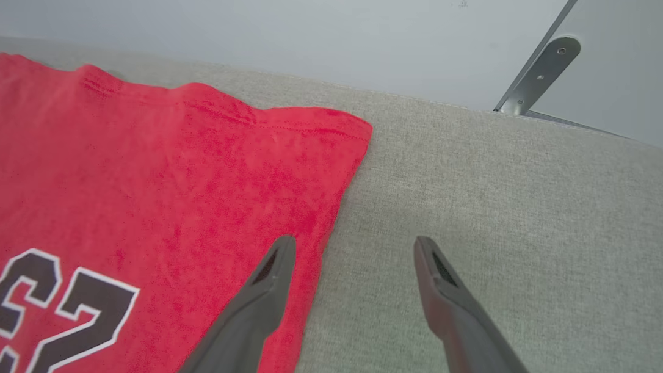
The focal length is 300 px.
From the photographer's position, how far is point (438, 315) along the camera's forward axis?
0.255 feet

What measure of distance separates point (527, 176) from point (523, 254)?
0.06m

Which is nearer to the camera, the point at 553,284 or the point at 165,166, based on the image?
the point at 553,284

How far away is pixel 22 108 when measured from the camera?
0.27 metres

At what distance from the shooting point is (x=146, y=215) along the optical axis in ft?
0.68

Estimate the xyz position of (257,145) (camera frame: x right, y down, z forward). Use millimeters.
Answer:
(-54, -30, 230)

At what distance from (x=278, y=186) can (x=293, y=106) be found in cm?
7.2

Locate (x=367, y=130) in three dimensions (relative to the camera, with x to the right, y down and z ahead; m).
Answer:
(0.027, -0.041, 0.225)

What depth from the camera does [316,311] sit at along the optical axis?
17.0cm

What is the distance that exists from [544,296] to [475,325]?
13.6cm

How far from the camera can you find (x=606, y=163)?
0.20 metres

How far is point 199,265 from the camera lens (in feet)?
0.62

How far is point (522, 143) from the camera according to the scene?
0.21 metres

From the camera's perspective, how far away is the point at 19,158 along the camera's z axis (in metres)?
0.24

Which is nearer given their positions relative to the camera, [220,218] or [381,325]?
[381,325]

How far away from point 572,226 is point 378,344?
0.14 m

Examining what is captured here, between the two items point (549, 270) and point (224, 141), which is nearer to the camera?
point (549, 270)

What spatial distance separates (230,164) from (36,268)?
142mm

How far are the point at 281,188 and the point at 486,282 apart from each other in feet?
0.47

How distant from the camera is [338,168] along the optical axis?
8.31 inches

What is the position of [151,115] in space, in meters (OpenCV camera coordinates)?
(-0.142, -0.056, 0.252)
